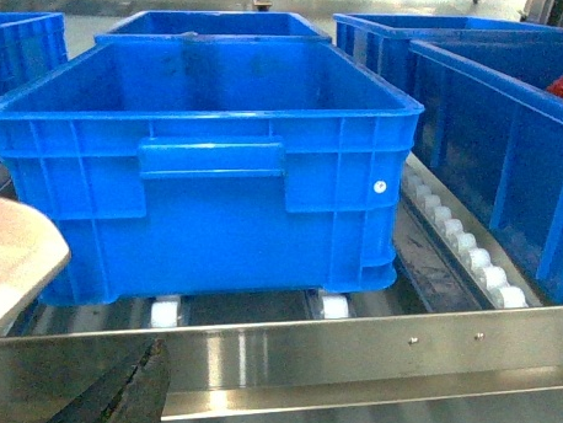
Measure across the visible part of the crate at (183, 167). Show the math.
Actual span ≈ 29.0 cm
Edges: (13, 176), (406, 157)
Span in pixels = √((406 - 13)² + (176 - 157)²) = 393 px
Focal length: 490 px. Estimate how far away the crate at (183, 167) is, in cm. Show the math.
Distance = focal length · actual span / span in pixels = 490 · 29.0 / 393 = 36.2 cm
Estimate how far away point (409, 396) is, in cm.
44.3
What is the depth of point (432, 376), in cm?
43.2
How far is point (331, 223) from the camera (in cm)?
40.2
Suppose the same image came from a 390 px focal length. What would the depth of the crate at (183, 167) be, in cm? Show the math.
Distance = focal length · actual span / span in pixels = 390 · 29.0 / 393 = 28.8 cm
